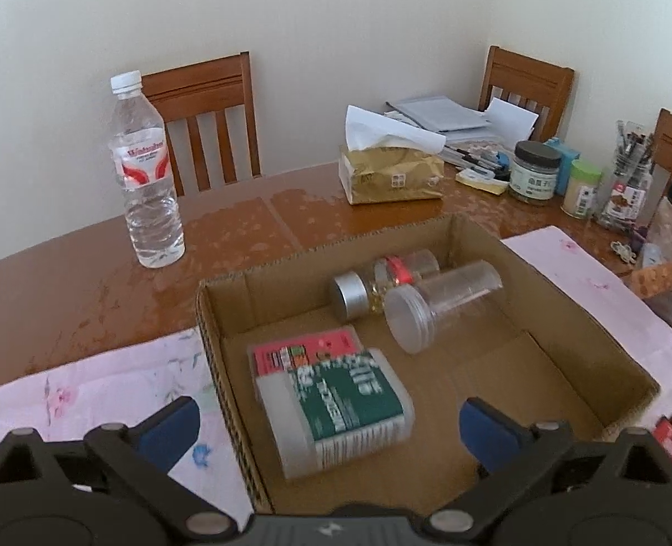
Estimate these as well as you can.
How much farther off is point (638, 234) than point (407, 380), in cm?
Answer: About 16.6 cm.
Measure how much further back point (291, 430) is relative to point (30, 536). Answer in cm.
Answer: About 16.8 cm.
Which of the glossy wooden table located at (246, 220) and point (318, 104) is the camera farther from?
Answer: Point (318, 104).
Is the distance from the camera to point (626, 471) greater than the distance to point (387, 274)? Return a boolean.
Answer: False
Estimate the distance that separates point (638, 234) and the glossy wooden table located at (246, 220). Answer in cm.
Answer: About 53.8 cm.
Measure the straight-line distance from point (626, 471) to point (30, 536). Answer in cm.
Answer: About 12.2 cm.
